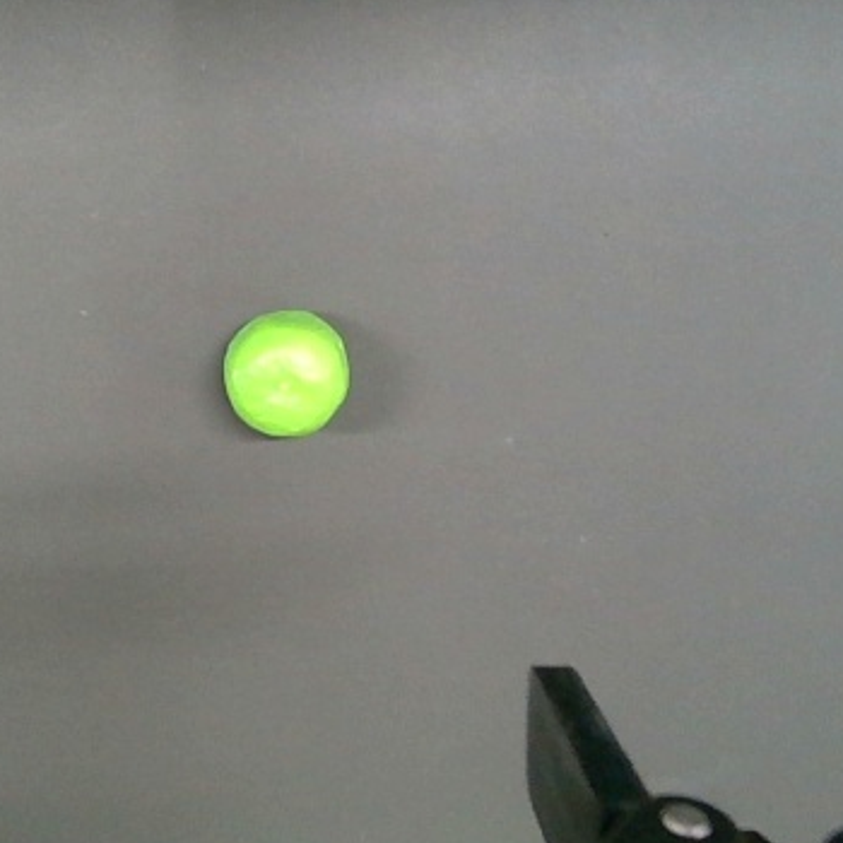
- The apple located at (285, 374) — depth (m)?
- About 0.547 m.
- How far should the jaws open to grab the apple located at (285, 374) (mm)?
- About 77 mm.
